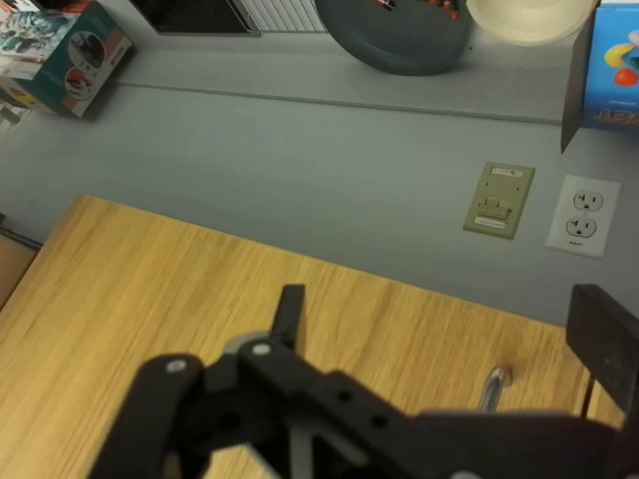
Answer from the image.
The estimated depth of pixel (x=140, y=24) from the camera is 1159 mm.
Of pixel (x=564, y=180) and pixel (x=555, y=446), the one farther from the camera is pixel (x=564, y=180).
The segment joining pixel (x=564, y=180) and pixel (x=555, y=446) has a length of 673 mm.
The distance from the camera to pixel (x=261, y=79) minus the distance to pixel (x=301, y=456) comes out to 917 mm.
The z-distance from the camera to pixel (x=382, y=319) is 313 mm.
